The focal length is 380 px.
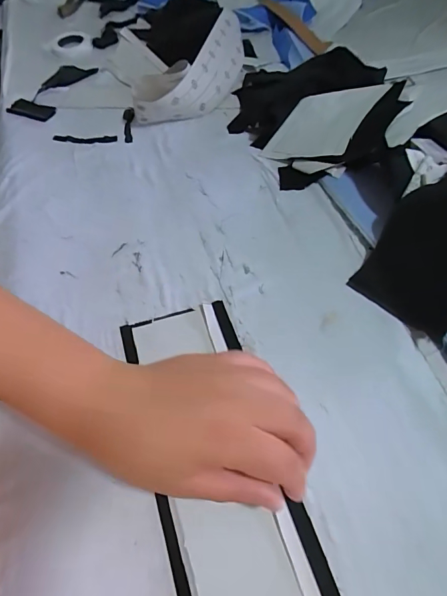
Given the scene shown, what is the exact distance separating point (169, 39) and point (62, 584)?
67.1 centimetres

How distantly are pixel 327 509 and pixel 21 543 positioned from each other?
19.3 cm

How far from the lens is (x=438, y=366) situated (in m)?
0.293

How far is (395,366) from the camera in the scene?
0.967 ft

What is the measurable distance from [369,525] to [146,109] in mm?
442

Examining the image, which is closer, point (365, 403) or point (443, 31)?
point (365, 403)

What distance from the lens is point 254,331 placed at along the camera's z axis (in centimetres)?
31.5

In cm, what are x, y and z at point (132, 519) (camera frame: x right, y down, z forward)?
(-5.8, 14.2, 24.5)

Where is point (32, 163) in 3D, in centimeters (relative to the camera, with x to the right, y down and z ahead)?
(-21.9, -15.5, 43.9)

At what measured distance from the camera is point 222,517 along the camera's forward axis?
24.9cm

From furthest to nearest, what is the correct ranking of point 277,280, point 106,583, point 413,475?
point 277,280, point 413,475, point 106,583

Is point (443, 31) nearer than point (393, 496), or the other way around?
point (393, 496)

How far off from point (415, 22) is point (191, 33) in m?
0.373

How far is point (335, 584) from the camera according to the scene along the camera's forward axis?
0.225 meters

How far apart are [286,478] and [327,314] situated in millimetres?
154

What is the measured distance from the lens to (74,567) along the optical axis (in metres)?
0.228

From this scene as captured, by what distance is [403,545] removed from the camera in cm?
23.4

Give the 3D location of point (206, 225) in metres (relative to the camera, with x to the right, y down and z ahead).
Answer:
(-0.017, -0.072, 0.381)

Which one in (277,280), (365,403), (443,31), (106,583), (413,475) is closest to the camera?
(106,583)

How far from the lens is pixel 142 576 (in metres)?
0.229

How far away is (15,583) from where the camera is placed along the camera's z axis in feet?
0.744

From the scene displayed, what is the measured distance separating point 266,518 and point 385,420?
10.7 cm

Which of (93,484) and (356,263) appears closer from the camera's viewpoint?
(93,484)
